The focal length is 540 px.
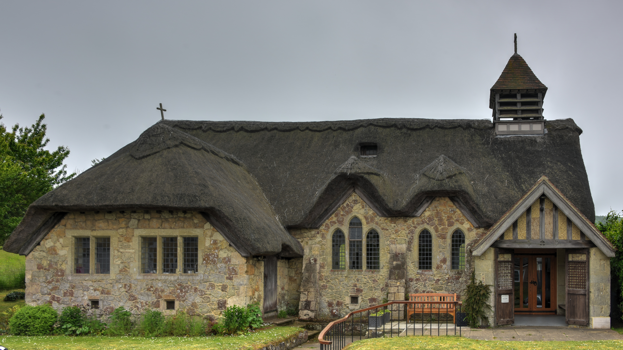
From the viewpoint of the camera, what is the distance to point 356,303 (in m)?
18.1

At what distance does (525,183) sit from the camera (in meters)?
18.5

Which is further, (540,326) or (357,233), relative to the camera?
(357,233)

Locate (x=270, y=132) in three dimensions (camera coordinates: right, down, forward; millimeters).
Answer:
(-1735, -1821, 22891)

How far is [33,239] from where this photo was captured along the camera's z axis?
50.8 ft

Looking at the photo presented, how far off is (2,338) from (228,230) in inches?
247

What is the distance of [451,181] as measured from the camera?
1716 cm

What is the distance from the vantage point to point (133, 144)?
17.3 m

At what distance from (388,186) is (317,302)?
4.59 m

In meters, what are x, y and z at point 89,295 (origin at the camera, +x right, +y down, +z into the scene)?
(-6.23, 3.38, 15.14)

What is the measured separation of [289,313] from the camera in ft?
60.7

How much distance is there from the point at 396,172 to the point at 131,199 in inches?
363

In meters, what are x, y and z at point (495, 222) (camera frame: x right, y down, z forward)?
(5.87, 1.51, 17.25)

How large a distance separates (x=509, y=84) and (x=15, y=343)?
19.3 meters

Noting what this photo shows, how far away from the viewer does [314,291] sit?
18062mm

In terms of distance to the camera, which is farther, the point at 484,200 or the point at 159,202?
the point at 484,200

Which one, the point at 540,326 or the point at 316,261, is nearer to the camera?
the point at 540,326

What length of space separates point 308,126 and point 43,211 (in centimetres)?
1090

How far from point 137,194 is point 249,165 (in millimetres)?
7125

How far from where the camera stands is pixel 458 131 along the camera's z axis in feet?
69.1

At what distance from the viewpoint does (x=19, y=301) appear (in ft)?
71.4
